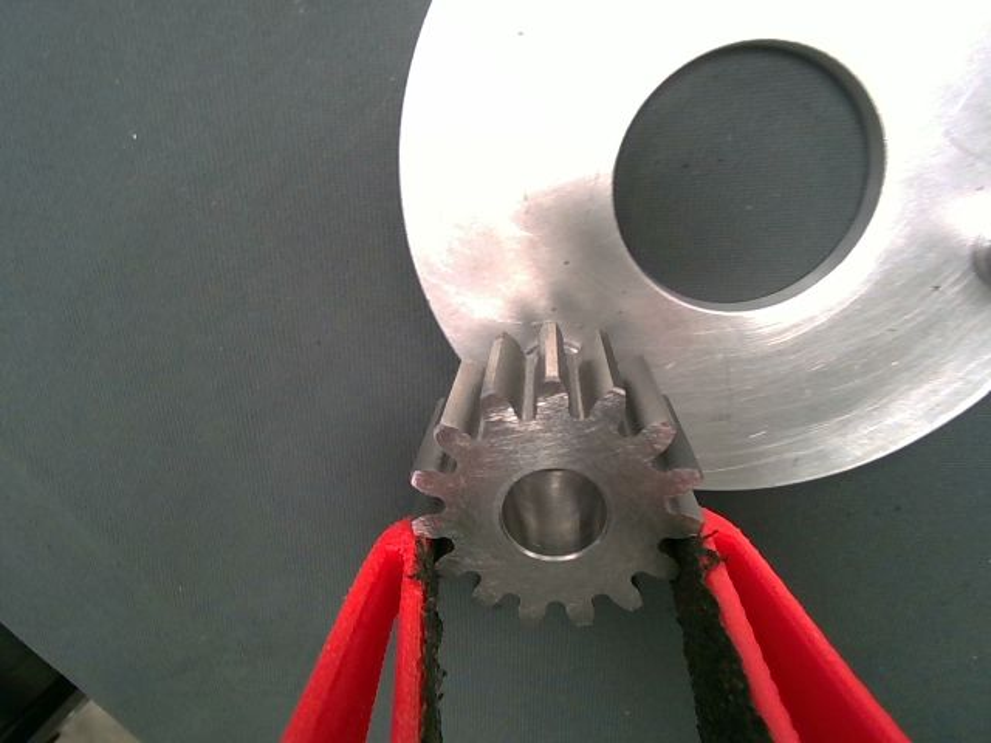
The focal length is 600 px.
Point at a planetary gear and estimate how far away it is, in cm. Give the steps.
Position in the image: (556, 496)
Opposite edges: (437, 409), (670, 538)
Apparent size = √((670 - 437)² + (538 - 409)²) = 266 px
Physical size ≈ 3.7 cm
Depth = focal length · physical size / apparent size = 600 · 3.7 / 266 = 8.3 cm
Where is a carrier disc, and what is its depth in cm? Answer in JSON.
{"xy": [511, 249], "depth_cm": 12.4}
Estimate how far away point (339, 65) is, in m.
0.121
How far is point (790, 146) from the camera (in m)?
0.116
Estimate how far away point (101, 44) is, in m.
0.125
